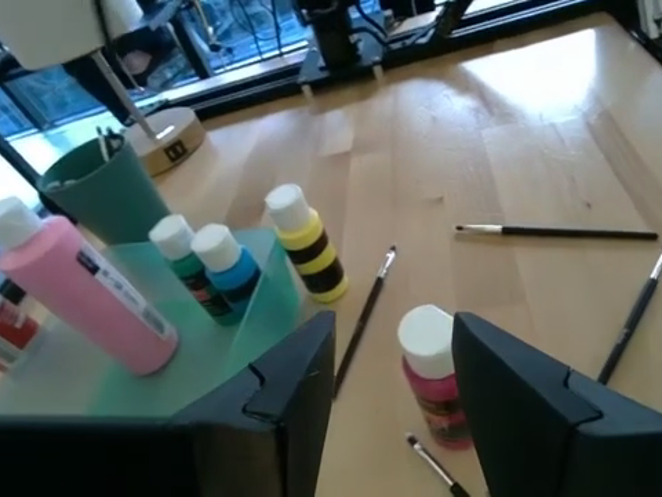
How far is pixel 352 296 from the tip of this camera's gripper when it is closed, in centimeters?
24.9

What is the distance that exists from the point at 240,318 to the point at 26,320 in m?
0.209

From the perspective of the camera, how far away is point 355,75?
2.071 ft

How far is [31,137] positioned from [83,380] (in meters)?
4.378

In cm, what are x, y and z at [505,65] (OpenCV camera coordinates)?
(21.5, -22.5, 53.8)

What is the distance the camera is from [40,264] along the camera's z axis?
0.284 m

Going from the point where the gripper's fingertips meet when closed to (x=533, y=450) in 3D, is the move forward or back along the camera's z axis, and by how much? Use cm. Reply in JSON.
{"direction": "back", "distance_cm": 4.3}

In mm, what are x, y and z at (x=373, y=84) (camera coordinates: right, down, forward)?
(59, -227, 618)

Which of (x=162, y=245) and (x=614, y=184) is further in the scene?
(x=614, y=184)

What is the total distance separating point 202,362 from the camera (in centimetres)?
36.0

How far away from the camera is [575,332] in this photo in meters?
0.273

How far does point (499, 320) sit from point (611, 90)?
302 mm

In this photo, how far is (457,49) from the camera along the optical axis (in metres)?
0.607

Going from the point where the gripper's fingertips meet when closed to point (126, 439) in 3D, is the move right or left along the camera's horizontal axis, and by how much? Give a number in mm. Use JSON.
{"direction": "left", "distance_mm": 31}

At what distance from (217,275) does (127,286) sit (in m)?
0.083

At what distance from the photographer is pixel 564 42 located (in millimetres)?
532

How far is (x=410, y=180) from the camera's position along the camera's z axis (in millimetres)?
438

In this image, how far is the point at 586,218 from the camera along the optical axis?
1.091 feet

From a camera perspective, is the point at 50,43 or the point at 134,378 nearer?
the point at 134,378

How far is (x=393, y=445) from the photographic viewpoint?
0.263 metres

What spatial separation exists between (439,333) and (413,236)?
0.647 ft

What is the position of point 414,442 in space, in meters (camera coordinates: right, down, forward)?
(0.049, 0.113, 0.257)

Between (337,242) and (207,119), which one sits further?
(207,119)

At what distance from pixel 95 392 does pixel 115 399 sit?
0.083 feet

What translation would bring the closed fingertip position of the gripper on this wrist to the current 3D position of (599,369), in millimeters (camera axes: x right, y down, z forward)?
(142, 51, 144)

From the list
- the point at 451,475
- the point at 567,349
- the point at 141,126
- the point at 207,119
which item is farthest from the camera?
the point at 207,119

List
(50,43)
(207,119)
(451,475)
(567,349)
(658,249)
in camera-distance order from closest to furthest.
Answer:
(451,475) → (567,349) → (658,249) → (50,43) → (207,119)
